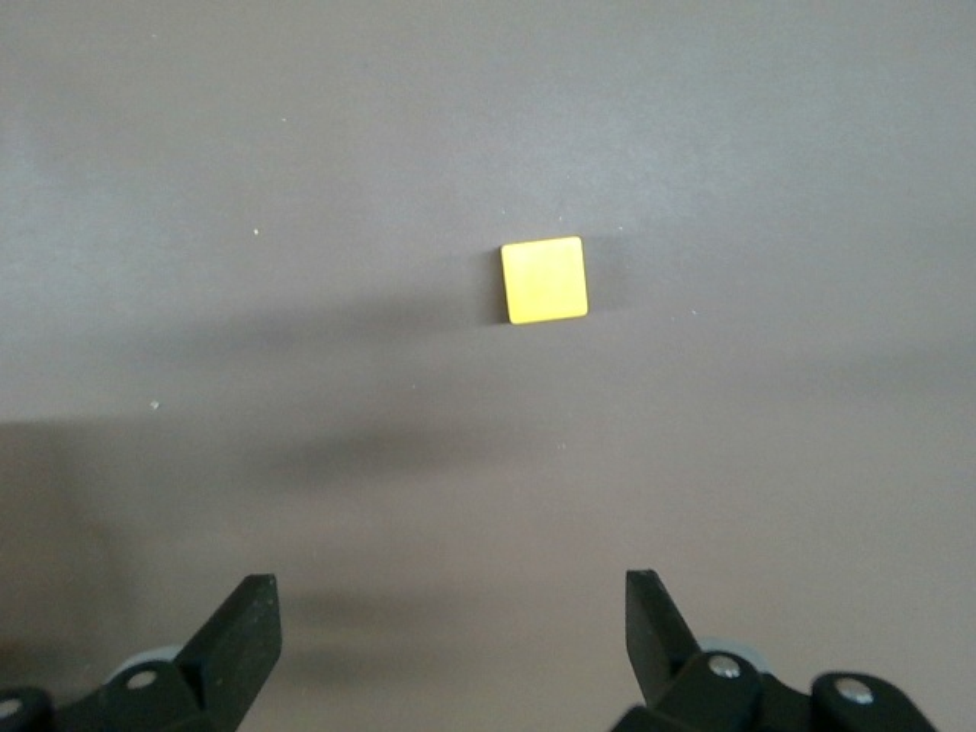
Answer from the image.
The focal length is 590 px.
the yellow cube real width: 1.9 inches
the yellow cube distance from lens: 14.5 inches
